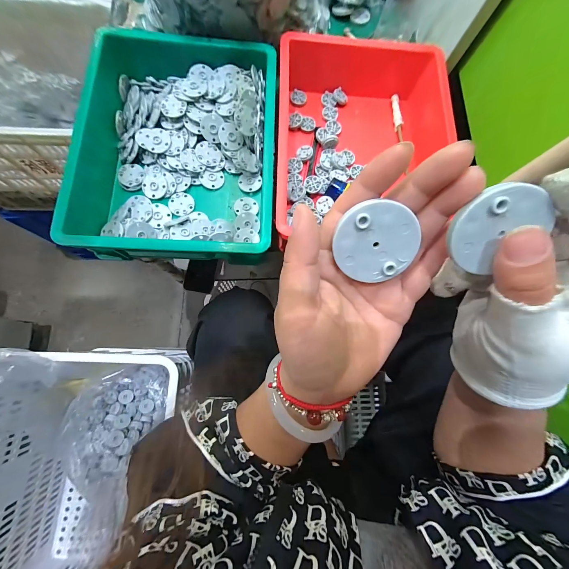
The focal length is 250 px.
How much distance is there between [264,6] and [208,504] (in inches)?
24.39

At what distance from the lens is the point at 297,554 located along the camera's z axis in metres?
0.169

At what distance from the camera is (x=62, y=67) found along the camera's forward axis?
0.673m

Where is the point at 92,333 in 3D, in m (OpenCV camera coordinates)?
(-0.809, 0.204, 1.068)

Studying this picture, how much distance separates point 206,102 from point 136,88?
0.123 meters

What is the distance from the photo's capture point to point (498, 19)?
39.0 centimetres

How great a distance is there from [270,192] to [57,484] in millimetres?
922

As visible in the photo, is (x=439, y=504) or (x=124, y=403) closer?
(x=439, y=504)

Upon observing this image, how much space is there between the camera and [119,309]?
3.565 ft

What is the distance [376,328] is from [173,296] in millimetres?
1092

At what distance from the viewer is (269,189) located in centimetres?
34.5

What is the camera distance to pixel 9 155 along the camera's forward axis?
56.2 cm

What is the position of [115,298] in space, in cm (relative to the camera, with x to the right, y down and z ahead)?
(-72.2, 6.1, 108.5)

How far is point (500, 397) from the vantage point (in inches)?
5.94

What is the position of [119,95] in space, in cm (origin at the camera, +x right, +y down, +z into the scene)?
(-26.8, -30.7, 41.1)

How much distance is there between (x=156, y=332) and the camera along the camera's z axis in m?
1.095

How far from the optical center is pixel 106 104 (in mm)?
388

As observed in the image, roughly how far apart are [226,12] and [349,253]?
0.466m

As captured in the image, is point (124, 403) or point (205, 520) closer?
point (205, 520)

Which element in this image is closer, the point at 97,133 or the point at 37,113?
the point at 97,133

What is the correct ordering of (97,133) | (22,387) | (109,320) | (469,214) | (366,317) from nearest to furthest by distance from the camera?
(469,214), (366,317), (97,133), (22,387), (109,320)

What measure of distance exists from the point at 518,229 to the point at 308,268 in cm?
9.1

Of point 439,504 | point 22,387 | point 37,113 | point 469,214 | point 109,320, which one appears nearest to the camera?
point 469,214
